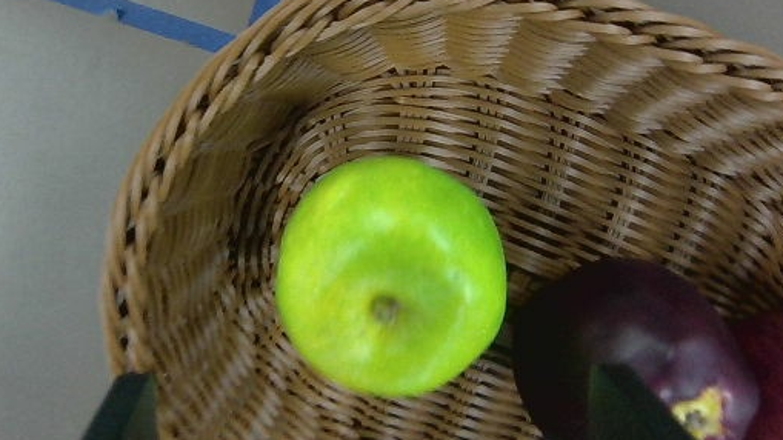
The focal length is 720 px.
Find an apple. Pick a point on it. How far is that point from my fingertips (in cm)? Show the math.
Where the fingertips would meet: at (368, 385), depth ≈ 16.0 cm
Apple: at (393, 270), depth ≈ 22.8 cm
Forward = object depth - fingertip depth = 22.8 - 16.0 = 6.8 cm
Right of the fingertips ≈ 1.3 cm
Down from the fingertips ≈ -1.2 cm
Straight-line distance = sqrt(forward^2 + right^2 + down^2) = sqrt(6.8^2 + 1.3^2 + (-1.2)^2) = 7.0 cm
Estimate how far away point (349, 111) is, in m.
0.296
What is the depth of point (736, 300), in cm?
30.9
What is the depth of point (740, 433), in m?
0.240
